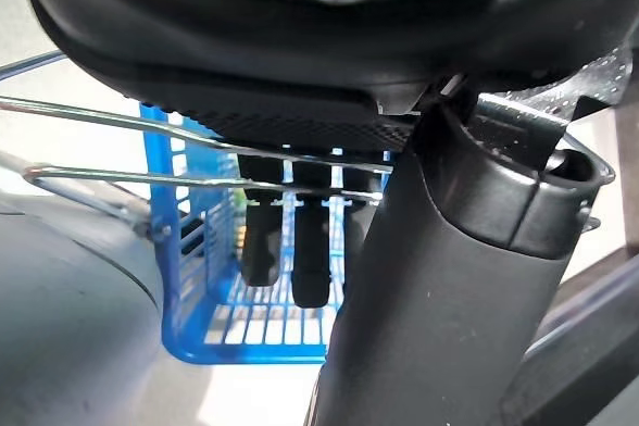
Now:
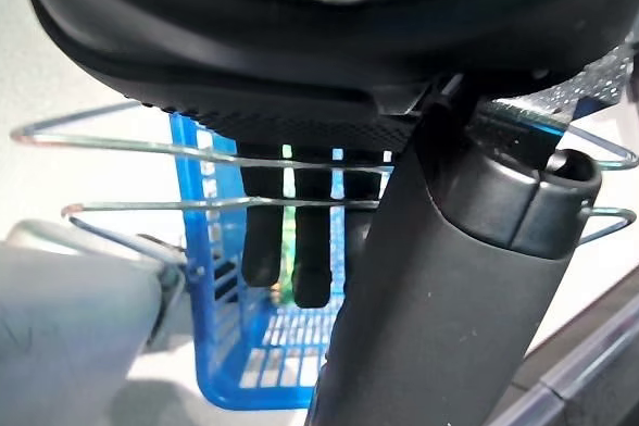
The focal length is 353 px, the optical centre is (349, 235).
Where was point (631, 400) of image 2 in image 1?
[562, 383]
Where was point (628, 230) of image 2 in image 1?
[591, 234]
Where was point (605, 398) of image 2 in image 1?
[538, 378]
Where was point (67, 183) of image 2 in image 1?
[44, 122]
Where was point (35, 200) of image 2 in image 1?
[10, 136]
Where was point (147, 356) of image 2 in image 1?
hidden
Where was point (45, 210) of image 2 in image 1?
[20, 147]
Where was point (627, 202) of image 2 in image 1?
hidden
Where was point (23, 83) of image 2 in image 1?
out of view
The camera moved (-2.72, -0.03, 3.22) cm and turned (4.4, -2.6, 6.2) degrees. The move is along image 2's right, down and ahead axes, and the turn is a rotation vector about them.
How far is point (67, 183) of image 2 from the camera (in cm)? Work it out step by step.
In image 1: (44, 122)
Lens distortion: small
Corrected for the turn = (44, 122) rotated by (-4.4, 2.6, -6.2) degrees = (68, 185)
Disparity in y = 185 − 183 = 2 px, too small to triangulate
Depth ≈ 52.8 cm
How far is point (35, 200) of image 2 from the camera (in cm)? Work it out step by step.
In image 1: (10, 136)
Lens distortion: small
Corrected for the turn = (10, 136) rotated by (-4.4, 2.6, -6.2) degrees = (37, 202)
Disparity in x = 37 − 35 = 2 px, too small to triangulate
Depth ≈ 51.7 cm
